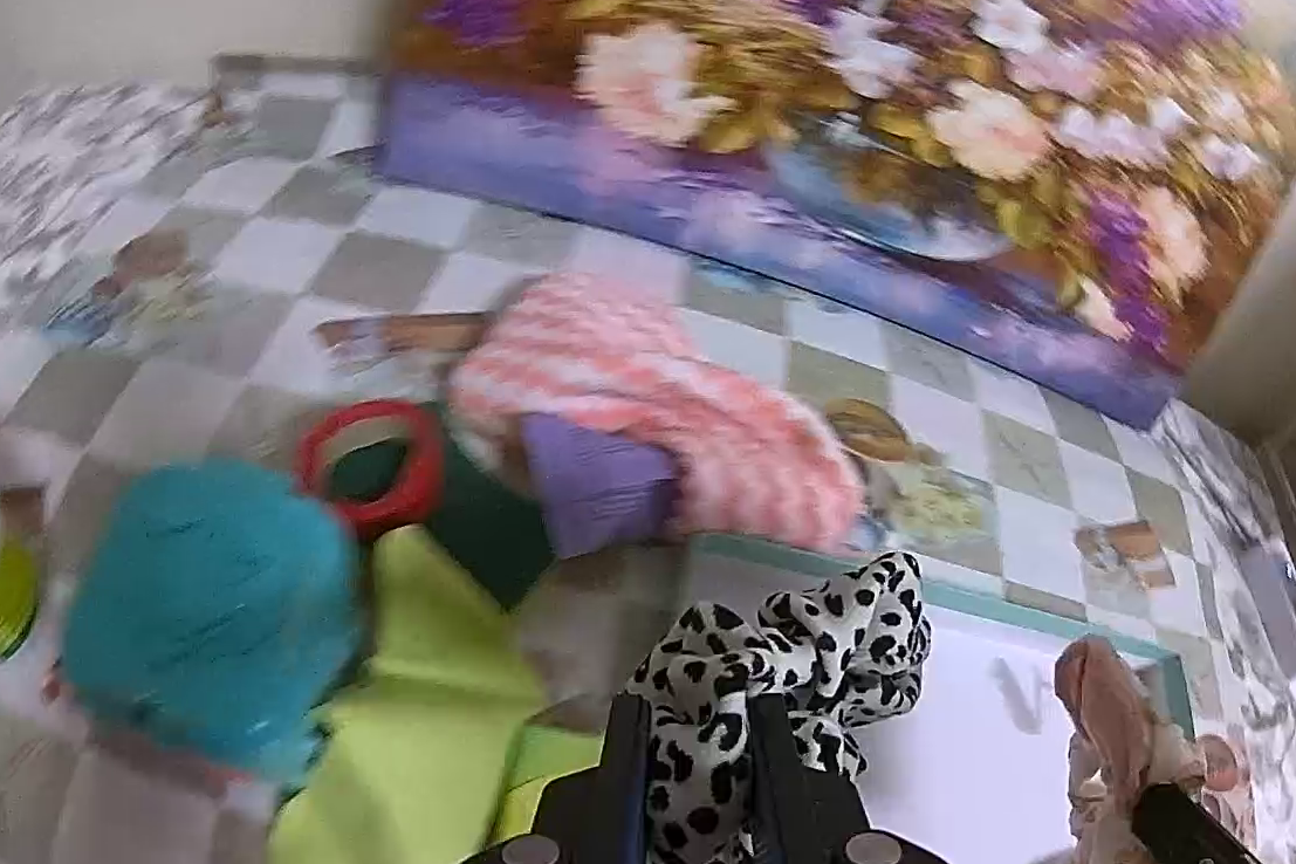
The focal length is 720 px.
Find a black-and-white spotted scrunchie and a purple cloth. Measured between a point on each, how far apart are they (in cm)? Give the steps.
Black-and-white spotted scrunchie: pixel (844, 649), depth ≈ 14.2 cm
Purple cloth: pixel (604, 491), depth ≈ 27.2 cm
Gap across the image ≈ 7.5 cm
Depth gap = 27.2 - 14.2 = 13.0 cm
Total distance = √(gap across the image² + depth gap²) = √(7.5² + 13.0²) = 15.0 cm
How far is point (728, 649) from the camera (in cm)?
12.5
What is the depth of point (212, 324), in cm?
30.0
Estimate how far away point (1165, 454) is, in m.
0.482
